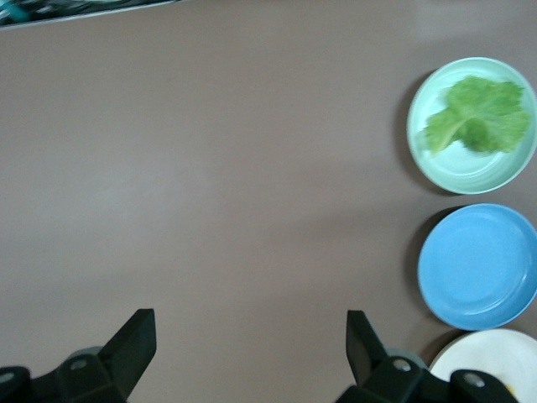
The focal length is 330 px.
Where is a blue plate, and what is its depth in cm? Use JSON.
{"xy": [478, 265], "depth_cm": 50.7}
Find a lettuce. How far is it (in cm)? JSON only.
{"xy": [480, 114], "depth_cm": 46.8}
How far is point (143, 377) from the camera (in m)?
0.514
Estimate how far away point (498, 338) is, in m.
0.512
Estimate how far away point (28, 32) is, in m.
0.463
